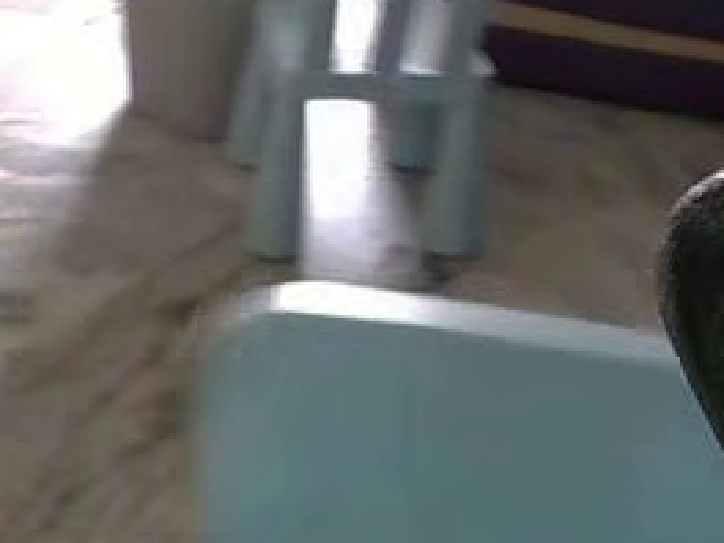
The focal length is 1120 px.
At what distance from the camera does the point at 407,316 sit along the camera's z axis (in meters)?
0.438

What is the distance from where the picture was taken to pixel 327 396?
445 millimetres

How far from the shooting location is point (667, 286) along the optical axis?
11.1 cm

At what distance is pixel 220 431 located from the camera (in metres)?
0.457

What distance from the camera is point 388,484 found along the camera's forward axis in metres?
0.455
